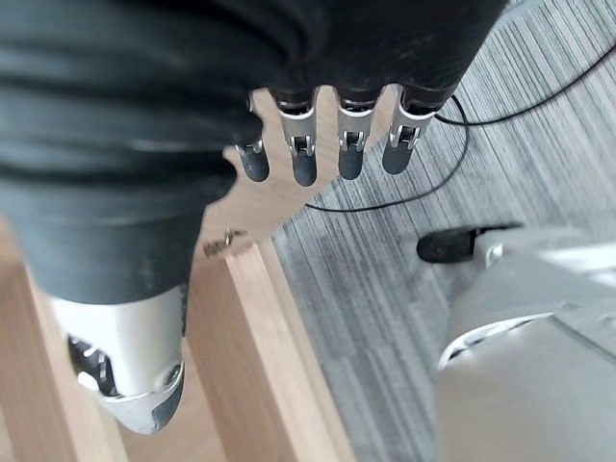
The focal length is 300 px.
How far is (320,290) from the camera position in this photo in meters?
0.741

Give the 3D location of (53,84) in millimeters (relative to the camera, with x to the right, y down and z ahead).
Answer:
(-30, -20, 38)

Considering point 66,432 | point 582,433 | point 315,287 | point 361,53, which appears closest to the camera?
point 361,53

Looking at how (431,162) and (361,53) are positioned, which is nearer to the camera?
(361,53)

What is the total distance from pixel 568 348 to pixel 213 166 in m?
0.177

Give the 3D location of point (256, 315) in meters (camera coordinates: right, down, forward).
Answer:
(-0.089, 0.171, 0.744)

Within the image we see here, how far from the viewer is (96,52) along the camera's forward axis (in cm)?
3.7

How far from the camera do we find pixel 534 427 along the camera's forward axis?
12.1 cm

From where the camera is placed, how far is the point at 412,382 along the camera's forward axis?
644 mm

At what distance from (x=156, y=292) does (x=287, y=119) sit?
0.097 metres

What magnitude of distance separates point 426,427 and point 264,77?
76.0cm

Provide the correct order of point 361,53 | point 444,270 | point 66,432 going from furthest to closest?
1. point 444,270
2. point 66,432
3. point 361,53

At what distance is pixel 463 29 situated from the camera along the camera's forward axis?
64 millimetres

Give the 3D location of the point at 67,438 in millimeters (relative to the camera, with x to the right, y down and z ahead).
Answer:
(-318, 274, 432)

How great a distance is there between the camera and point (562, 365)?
0.445ft

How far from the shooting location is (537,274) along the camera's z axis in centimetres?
23.2

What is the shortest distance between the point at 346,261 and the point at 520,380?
564 mm

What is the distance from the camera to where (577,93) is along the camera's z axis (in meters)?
0.488

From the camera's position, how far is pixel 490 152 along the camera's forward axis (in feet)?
1.816

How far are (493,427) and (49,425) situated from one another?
0.602 metres

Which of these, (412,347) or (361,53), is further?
(412,347)

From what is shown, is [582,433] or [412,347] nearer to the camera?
[582,433]

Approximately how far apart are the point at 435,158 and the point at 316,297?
1.316 ft
